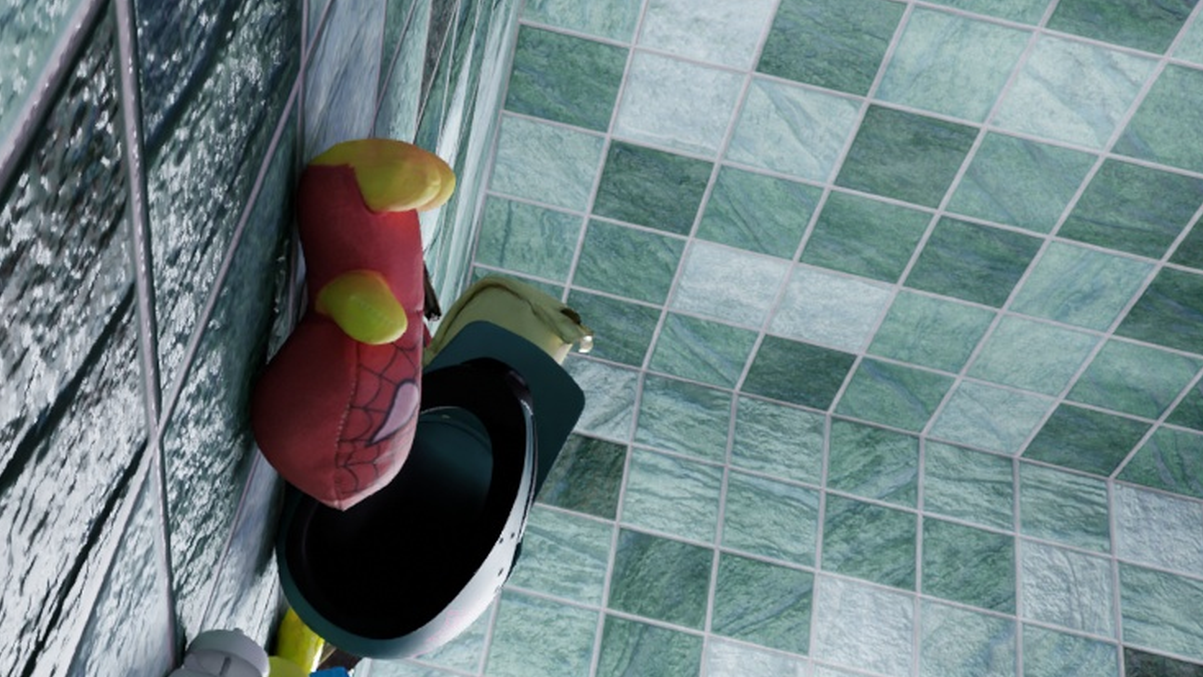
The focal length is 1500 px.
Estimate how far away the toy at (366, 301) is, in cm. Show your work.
Edge pixels: (391, 139), (319, 502)
Physical size ≈ 21.6 cm
Size in pixels = √((391 − 319)² + (502 − 139)²) = 370 px
Distance from the camera = focal length × physical size ÷ size in pixels = 1500 × 21.6 ÷ 370 = 87.6 cm
